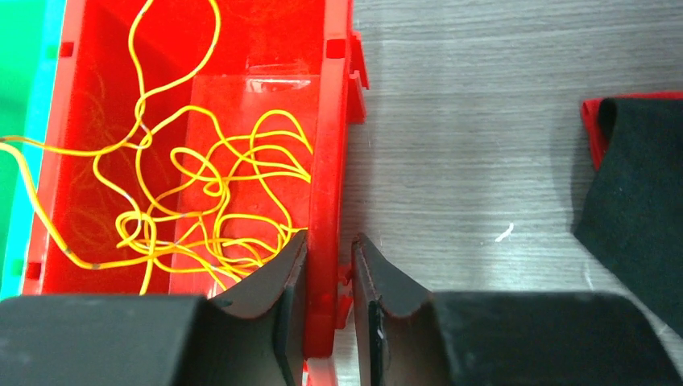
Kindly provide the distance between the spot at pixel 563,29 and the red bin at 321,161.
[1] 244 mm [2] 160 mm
2
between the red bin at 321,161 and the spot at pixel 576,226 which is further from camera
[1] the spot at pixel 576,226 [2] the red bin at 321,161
1
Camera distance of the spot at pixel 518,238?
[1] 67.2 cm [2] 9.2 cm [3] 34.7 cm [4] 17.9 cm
4
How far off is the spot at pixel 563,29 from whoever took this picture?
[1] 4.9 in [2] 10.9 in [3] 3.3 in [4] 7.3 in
4
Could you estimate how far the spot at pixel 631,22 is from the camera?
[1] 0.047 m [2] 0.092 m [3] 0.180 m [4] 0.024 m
3
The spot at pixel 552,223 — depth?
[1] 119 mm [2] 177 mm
2
